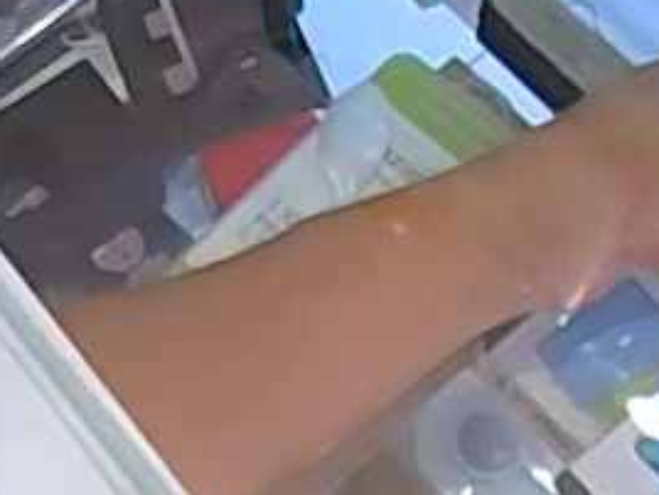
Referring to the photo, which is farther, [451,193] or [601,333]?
[601,333]

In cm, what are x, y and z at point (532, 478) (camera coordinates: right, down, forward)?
(10.2, 11.6, 73.7)

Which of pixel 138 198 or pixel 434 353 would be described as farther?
pixel 138 198

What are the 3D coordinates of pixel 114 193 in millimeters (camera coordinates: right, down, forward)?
(-91, -23, 587)

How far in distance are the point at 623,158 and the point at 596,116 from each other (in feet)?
0.053

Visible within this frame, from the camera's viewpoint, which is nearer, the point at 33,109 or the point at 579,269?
the point at 579,269

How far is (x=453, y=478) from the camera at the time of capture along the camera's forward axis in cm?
70.7

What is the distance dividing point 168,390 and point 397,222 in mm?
87

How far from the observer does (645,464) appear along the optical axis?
1.707 feet

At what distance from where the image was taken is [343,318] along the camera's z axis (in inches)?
17.15

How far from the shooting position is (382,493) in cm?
71.5

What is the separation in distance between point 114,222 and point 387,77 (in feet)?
0.470

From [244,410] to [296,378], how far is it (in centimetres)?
1.9

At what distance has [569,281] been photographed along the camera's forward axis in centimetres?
45.8

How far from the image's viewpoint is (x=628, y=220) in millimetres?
452

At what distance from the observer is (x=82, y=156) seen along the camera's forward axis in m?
0.577

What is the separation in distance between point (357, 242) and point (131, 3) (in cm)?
26.2

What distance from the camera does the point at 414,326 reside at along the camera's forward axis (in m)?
0.443

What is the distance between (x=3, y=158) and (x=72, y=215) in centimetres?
4.1

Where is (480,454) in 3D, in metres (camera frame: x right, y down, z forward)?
(0.077, 0.105, 0.743)

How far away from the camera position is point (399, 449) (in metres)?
0.703
